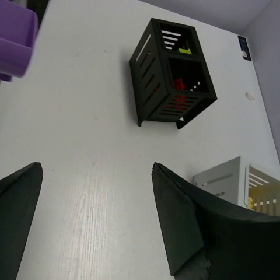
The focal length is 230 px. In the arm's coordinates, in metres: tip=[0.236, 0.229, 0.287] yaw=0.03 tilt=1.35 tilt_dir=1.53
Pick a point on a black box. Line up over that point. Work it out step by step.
Black box: pixel (153, 99)
Going straight down, the gripper lands at: (53, 220)
Offset right in the picture ≈ 0.159 m
Offset up in the picture ≈ 0.224 m
Picture right, in the arm's axes = (cos(yaw), sin(yaw)) = (cos(0.03), sin(0.03)) = (1.000, 0.030)
Picture up, in the arm's axes = (-sin(yaw), cos(yaw)) = (-0.030, 1.000)
Move = offset right * picture right + offset up * picture up = 0.159 * (1.000, 0.030) + 0.224 * (-0.030, 1.000) = (0.152, 0.229) m
Goal = tip + move = (0.236, 0.229) + (0.152, 0.229) = (0.388, 0.458) m
Distance to move = sqrt(0.152^2 + 0.229^2) = 0.275 m
Lined up before the move (within 0.02 m)? 0.275 >= 0.02, so no
